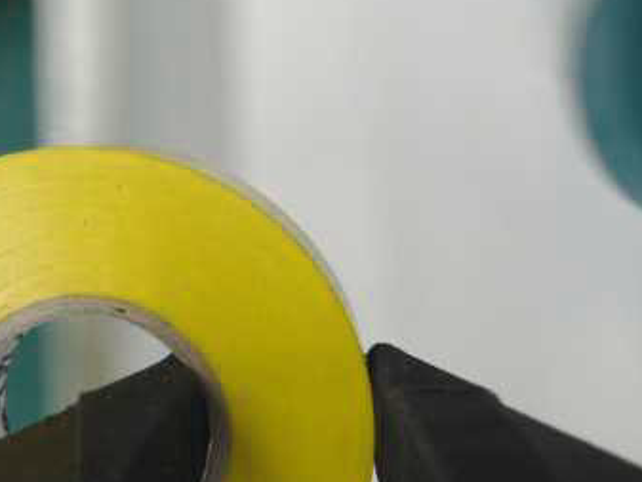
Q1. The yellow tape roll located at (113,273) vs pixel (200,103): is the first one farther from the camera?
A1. no

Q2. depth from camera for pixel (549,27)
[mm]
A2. 283

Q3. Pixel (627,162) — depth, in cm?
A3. 27.4

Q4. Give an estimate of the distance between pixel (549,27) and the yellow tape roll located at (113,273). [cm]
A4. 17.5

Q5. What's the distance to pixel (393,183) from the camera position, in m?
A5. 0.268

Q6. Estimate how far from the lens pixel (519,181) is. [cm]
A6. 27.8

